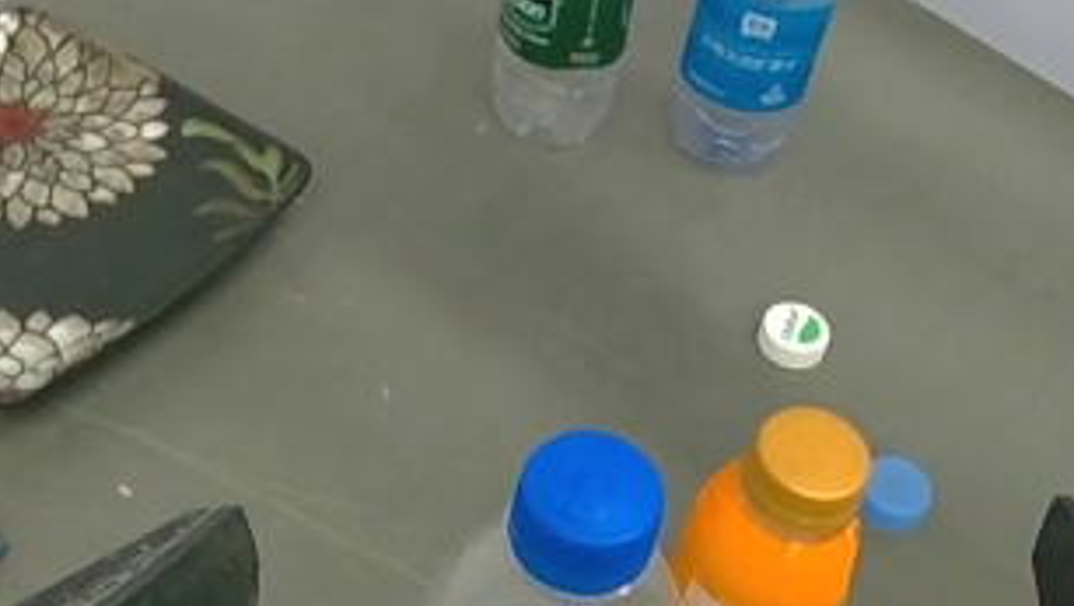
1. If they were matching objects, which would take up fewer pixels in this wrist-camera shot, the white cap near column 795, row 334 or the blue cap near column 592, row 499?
the white cap
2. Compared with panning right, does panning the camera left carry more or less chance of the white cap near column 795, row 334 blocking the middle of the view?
less
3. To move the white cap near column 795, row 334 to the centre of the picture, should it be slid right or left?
left
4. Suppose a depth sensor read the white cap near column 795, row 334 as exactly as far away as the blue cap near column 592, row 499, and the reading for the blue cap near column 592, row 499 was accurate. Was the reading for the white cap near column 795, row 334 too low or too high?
too low
